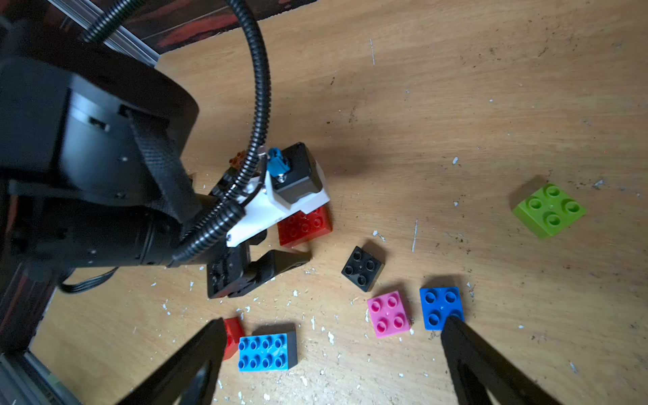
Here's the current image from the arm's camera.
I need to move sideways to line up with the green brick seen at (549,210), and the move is 17.9 centimeters to the right.
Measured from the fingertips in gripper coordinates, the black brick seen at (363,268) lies 3.4 centimeters to the right, 7.2 centimeters down and 11.5 centimeters forward.
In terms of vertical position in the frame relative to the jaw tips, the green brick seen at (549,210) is further up.
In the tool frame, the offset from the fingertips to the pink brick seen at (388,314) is 5.5 centimeters to the right, 9.2 centimeters down and 8.1 centimeters forward.
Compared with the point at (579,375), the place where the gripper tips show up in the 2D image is higher.
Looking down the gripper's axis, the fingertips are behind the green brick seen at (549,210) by 10.0 centimeters.
